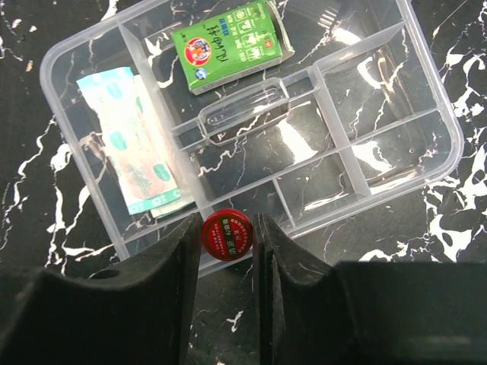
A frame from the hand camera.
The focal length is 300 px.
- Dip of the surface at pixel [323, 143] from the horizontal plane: 0°
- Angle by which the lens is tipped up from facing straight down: 5°
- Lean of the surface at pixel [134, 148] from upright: 62°
